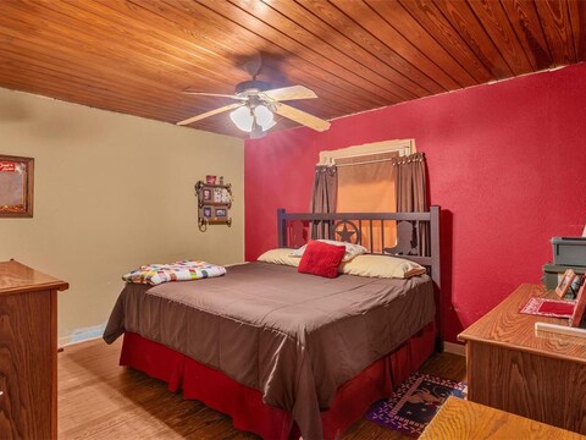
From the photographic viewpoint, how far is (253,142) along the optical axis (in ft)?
16.0

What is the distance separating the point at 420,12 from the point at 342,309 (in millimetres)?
1632

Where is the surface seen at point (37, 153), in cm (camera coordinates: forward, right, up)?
(314, -224, 58)

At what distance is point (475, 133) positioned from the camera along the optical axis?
307 cm

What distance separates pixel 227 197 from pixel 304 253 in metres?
1.75

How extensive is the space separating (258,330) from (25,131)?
2.77 metres

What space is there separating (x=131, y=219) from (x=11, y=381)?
8.82ft

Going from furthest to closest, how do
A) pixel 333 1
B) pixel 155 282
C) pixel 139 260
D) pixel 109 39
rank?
pixel 139 260 > pixel 155 282 > pixel 109 39 > pixel 333 1

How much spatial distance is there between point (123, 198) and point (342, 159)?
2318mm

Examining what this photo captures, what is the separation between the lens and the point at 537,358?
4.11ft

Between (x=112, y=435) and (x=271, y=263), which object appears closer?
(x=112, y=435)

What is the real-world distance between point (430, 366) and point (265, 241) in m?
2.47

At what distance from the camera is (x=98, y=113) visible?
3531 mm

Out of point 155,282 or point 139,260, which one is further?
point 139,260

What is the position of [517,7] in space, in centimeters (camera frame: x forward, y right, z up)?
(191, 115, 109)

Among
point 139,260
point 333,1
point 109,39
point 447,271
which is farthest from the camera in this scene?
point 139,260

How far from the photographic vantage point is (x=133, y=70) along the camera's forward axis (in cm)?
264

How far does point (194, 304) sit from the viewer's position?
2221 mm

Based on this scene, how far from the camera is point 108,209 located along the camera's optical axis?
142 inches

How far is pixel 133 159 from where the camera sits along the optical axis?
150 inches

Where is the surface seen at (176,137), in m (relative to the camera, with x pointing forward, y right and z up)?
(4.17, -1.34, 0.95)

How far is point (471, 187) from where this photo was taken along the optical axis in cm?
311

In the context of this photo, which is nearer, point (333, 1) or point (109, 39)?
point (333, 1)
